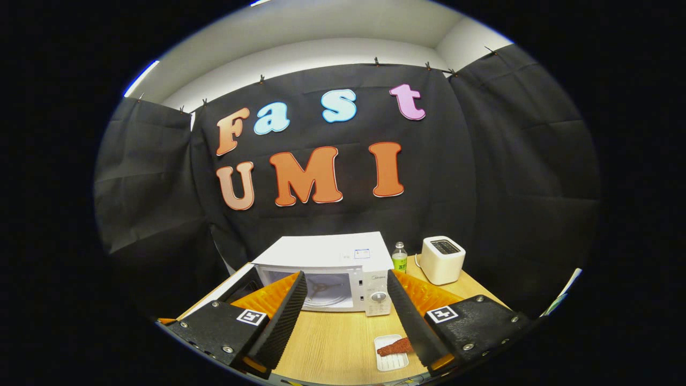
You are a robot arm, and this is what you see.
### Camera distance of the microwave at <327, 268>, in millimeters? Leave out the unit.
405

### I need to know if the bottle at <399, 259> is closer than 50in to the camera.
Yes

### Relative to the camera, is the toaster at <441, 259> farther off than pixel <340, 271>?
Yes

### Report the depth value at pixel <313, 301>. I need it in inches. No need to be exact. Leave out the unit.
18

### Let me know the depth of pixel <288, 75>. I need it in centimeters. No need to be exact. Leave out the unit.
78

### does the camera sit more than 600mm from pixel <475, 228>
Yes

